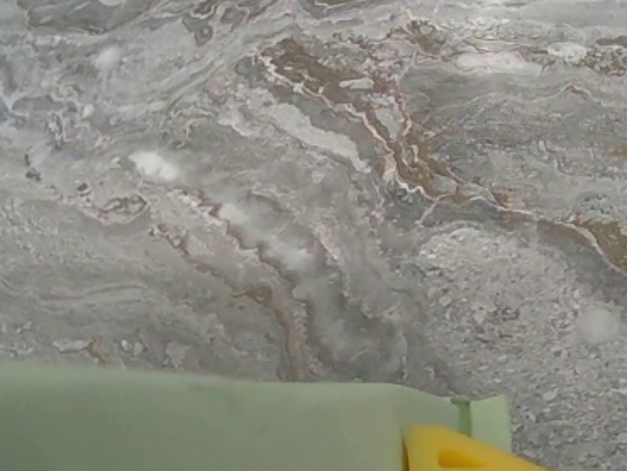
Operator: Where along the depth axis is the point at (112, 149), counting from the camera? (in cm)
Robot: About 32.1cm.
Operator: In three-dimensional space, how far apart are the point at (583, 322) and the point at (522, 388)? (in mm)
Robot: About 28mm.
